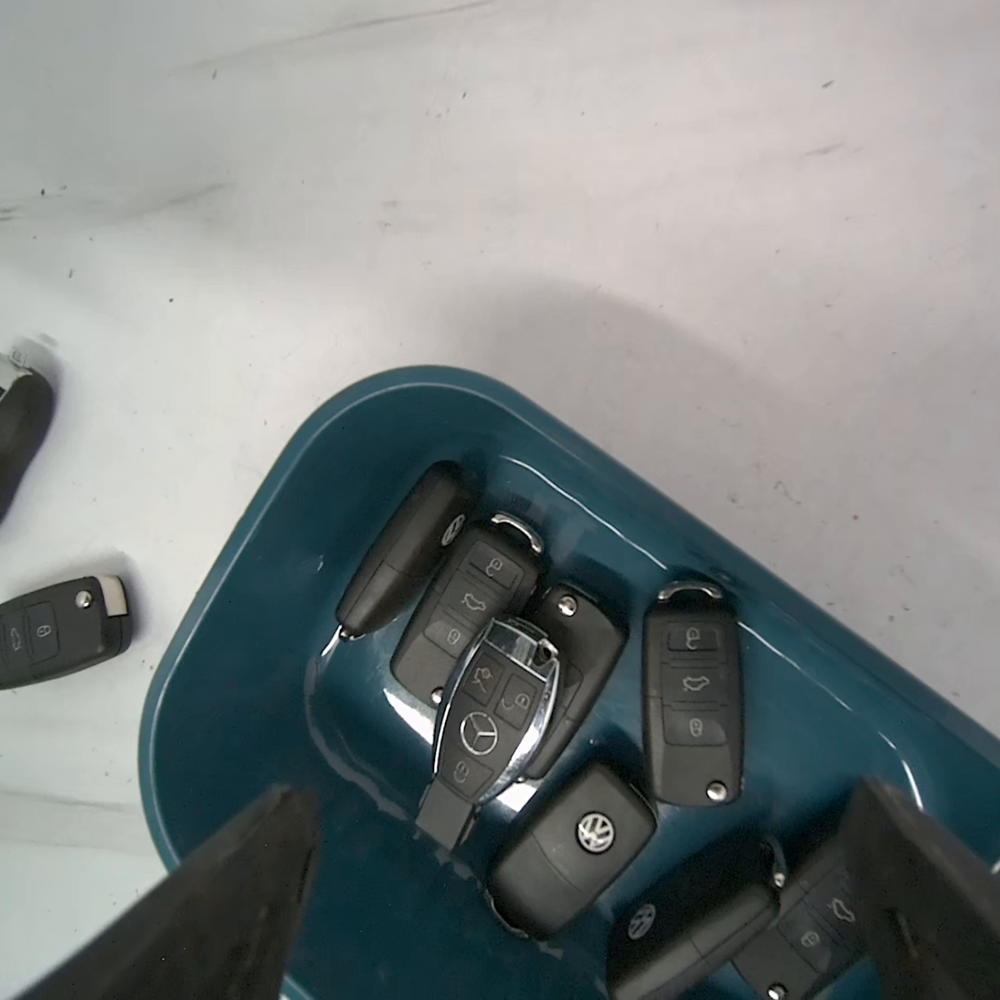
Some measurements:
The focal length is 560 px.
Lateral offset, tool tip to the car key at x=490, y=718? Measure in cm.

left: 3.0 cm

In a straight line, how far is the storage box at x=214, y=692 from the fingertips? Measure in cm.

13.3 cm

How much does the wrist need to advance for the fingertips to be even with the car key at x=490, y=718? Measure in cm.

6.8 cm

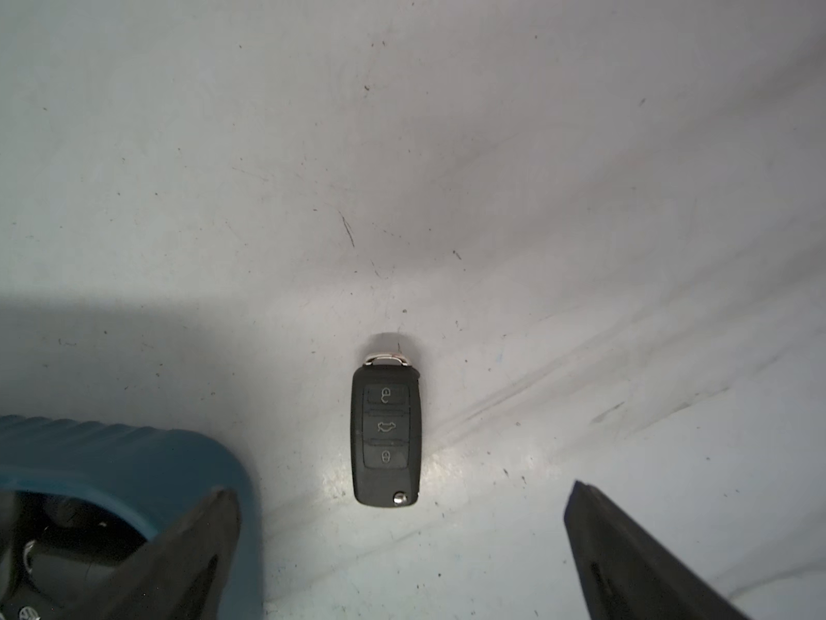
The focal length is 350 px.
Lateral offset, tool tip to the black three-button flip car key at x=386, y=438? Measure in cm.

left: 0.8 cm

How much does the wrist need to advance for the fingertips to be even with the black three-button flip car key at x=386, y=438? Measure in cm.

5.3 cm

